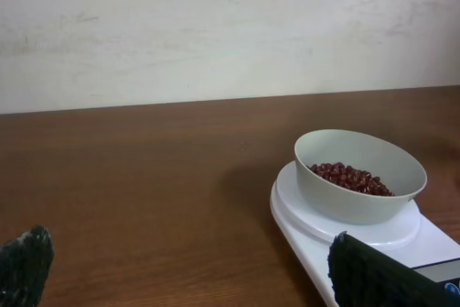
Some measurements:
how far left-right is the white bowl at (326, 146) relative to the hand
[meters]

Right: 0.154 meters

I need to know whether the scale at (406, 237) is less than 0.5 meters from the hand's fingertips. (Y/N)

Y

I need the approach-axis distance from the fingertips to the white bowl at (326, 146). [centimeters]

24.1 centimeters

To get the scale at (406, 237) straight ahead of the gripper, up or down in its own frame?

Down

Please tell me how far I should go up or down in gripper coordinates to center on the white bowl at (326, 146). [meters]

Down: 0.085 meters

